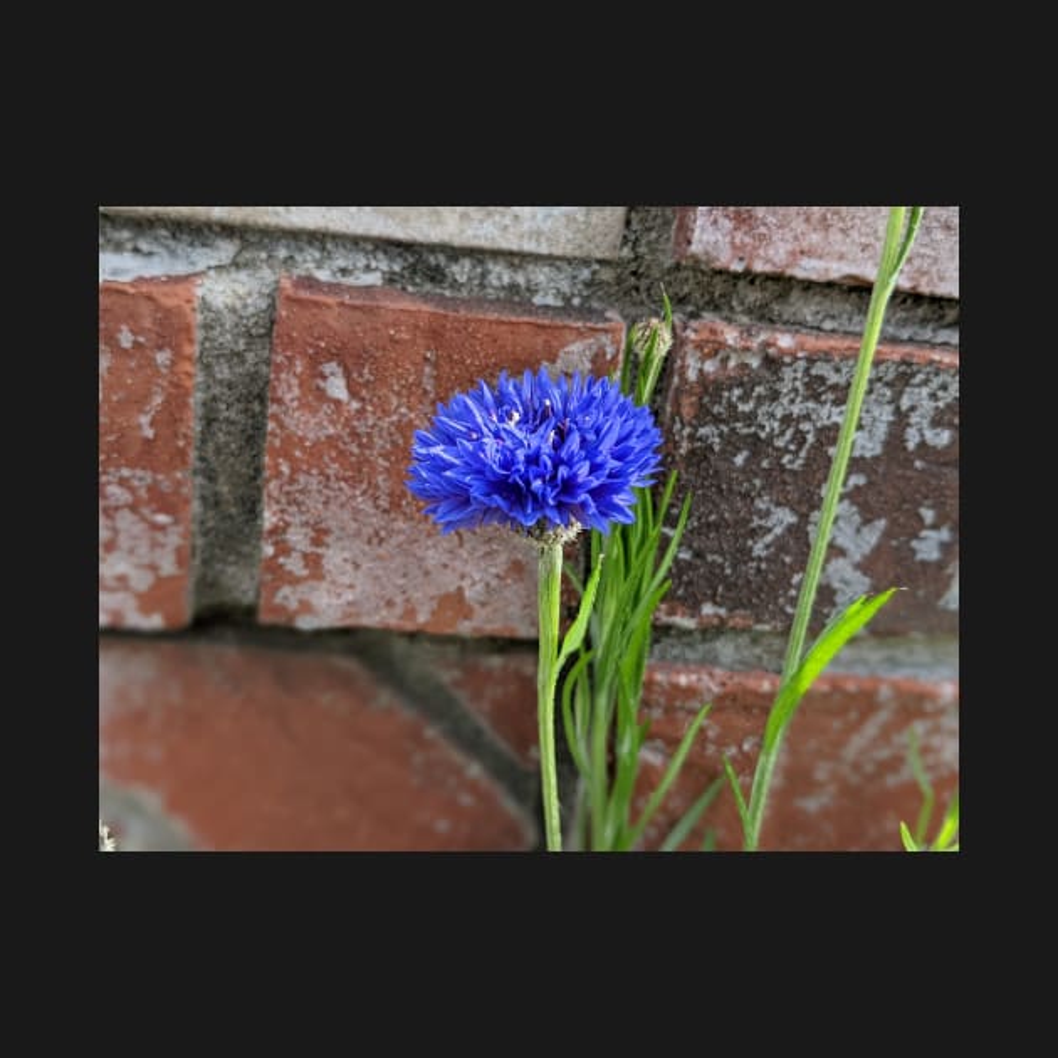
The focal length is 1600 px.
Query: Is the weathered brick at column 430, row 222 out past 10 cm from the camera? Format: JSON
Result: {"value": true}
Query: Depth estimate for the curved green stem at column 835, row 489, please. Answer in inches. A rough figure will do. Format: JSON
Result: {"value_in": 10}
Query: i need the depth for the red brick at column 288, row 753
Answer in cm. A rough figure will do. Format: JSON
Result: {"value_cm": 30}
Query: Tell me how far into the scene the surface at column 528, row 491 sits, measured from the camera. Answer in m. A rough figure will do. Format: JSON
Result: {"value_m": 0.23}
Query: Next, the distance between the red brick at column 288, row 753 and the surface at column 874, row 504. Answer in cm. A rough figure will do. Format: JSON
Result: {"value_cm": 12}
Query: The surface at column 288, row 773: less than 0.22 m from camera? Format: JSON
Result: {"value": false}
